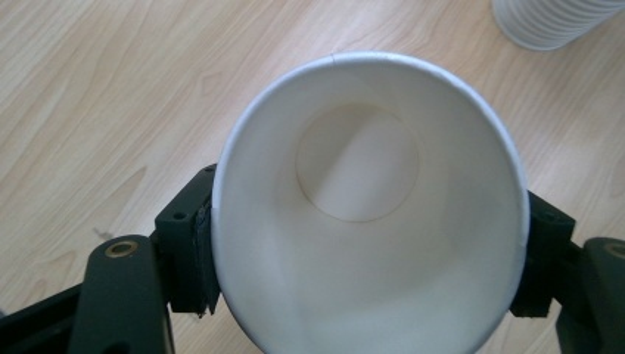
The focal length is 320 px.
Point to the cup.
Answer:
(373,213)

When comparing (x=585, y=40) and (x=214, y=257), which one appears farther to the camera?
(x=585, y=40)

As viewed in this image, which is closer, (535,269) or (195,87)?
(535,269)

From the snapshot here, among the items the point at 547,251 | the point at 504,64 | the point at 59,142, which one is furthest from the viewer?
the point at 504,64

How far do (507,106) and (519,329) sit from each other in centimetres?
16.0

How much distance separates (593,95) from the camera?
243 mm

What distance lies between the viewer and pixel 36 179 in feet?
0.71

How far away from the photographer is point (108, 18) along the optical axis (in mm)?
230

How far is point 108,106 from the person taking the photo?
8.81 inches

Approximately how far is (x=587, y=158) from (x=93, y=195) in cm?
35.7

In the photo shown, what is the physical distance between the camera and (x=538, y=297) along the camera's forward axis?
0.07m

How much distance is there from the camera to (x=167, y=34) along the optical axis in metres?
0.23

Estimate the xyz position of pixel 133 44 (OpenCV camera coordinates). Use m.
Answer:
(-0.129, -0.095, 0.229)

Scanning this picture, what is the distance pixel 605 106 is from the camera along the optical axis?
9.54 inches

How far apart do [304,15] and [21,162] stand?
8.81 inches

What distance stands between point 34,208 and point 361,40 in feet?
0.84

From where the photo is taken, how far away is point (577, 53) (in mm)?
245

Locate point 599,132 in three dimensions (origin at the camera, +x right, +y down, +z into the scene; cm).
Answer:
(21.7, -3.4, 24.0)
